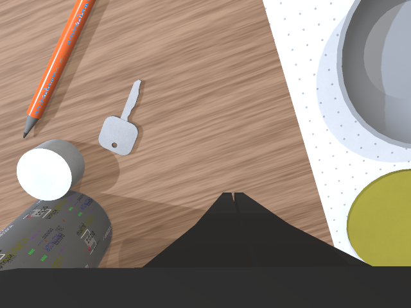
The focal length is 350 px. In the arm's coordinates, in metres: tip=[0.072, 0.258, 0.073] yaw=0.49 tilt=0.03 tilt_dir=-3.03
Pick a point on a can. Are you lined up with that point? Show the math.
Can: at (57, 235)
Going straight down, the gripper lands at: (225, 130)
Offset right in the picture: about -0.103 m
Offset up in the picture: about -0.051 m
Picture right, in the arm's axes = (cos(yaw), sin(yaw)) = (cos(0.49), sin(0.49)) = (0.882, 0.471)
Picture up, in the arm's axes = (-sin(yaw), cos(yaw)) = (-0.471, 0.882)
Move = offset right * picture right + offset up * picture up = -0.103 * (0.882, 0.471) + (-0.051) * (-0.471, 0.882) = (-0.067, -0.093) m
Target = tip + move = (0.072, 0.258) + (-0.067, -0.093) = (0.005, 0.165) m
Distance to move = sqrt((-0.067)^2 + (-0.093)^2) = 0.115 m
Lined up (within 0.02 m)? 0.115 >= 0.02, so no
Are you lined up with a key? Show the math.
Key: at (121, 127)
Going straight down, the gripper lands at: (225, 130)
Offset right in the picture: about -0.074 m
Offset up in the picture: about 0.003 m
Picture right, in the arm's axes = (cos(yaw), sin(yaw)) = (cos(0.49), sin(0.49)) = (0.882, 0.471)
Picture up, in the arm's axes = (-sin(yaw), cos(yaw)) = (-0.471, 0.882)
Move = offset right * picture right + offset up * picture up = -0.074 * (0.882, 0.471) + 0.003 * (-0.471, 0.882) = (-0.067, -0.032) m
Target = tip + move = (0.072, 0.258) + (-0.067, -0.032) = (0.005, 0.226) m
Distance to move = sqrt((-0.067)^2 + (-0.032)^2) = 0.074 m
Lined up (within 0.02 m)? 0.074 >= 0.02, so no
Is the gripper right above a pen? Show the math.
Pen: at (57, 61)
Going straight down, the gripper lands at: (225, 130)
Offset right in the picture: about -0.112 m
Offset up in the picture: about 0.049 m
Picture right, in the arm's axes = (cos(yaw), sin(yaw)) = (cos(0.49), sin(0.49)) = (0.882, 0.471)
Picture up, in the arm's axes = (-sin(yaw), cos(yaw)) = (-0.471, 0.882)
Move = offset right * picture right + offset up * picture up = -0.112 * (0.882, 0.471) + 0.049 * (-0.471, 0.882) = (-0.122, -0.010) m
Target = tip + move = (0.072, 0.258) + (-0.122, -0.010) = (-0.050, 0.248) m
Distance to move = sqrt((-0.122)^2 + (-0.010)^2) = 0.122 m
Lined up (within 0.02 m)? 0.122 >= 0.02, so no
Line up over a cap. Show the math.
Cap: at (51, 169)
Going straight down, the gripper lands at: (225, 130)
Offset right in the picture: about -0.119 m
Offset up in the picture: about -0.021 m
Picture right, in the arm's axes = (cos(yaw), sin(yaw)) = (cos(0.49), sin(0.49)) = (0.882, 0.471)
Picture up, in the arm's axes = (-sin(yaw), cos(yaw)) = (-0.471, 0.882)
Move = offset right * picture right + offset up * picture up = -0.119 * (0.882, 0.471) + (-0.021) * (-0.471, 0.882) = (-0.095, -0.075) m
Target = tip + move = (0.072, 0.258) + (-0.095, -0.075) = (-0.023, 0.183) m
Distance to move = sqrt((-0.095)^2 + (-0.075)^2) = 0.121 m
Lined up to begin with (within 0.02 m)? 0.121 >= 0.02, so no
